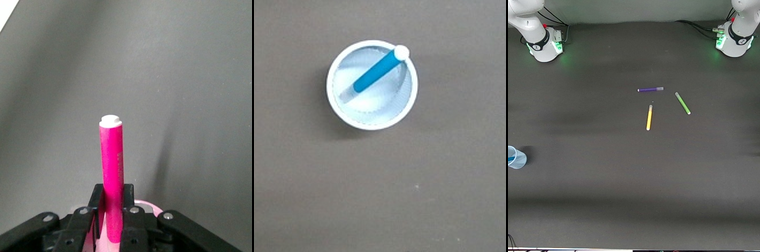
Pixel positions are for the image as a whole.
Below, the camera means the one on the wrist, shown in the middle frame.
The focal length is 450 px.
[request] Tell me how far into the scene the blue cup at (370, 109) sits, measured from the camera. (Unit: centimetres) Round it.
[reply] 55 centimetres.
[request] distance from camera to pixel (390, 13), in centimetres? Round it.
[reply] 54 centimetres.
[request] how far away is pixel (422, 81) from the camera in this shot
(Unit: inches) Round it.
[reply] 22 inches.
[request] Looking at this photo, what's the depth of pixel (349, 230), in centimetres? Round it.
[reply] 58 centimetres.
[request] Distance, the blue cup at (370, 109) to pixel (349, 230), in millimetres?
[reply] 160 millimetres.
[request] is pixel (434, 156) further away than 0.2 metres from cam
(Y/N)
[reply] Y.
